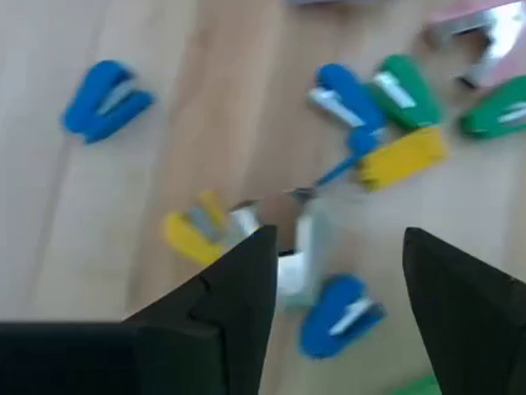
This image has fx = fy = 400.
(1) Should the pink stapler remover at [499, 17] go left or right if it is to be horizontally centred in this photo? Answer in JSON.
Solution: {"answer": "left"}
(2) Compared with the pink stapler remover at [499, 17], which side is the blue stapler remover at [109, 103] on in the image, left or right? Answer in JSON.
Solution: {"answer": "left"}
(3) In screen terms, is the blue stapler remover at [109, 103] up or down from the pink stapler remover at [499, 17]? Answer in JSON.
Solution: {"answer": "down"}
